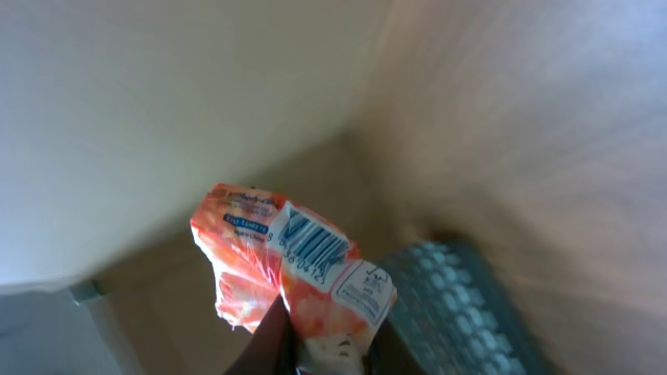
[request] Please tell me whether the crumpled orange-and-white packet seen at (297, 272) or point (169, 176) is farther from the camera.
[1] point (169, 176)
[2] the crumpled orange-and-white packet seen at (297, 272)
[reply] 1
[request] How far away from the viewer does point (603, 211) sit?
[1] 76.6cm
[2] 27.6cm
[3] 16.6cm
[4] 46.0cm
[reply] 2
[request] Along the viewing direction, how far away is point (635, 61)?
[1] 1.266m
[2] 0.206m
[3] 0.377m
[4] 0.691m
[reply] 2
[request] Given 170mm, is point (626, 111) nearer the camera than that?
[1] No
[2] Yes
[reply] 1
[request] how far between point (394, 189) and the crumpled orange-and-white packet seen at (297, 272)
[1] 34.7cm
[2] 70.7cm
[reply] 2
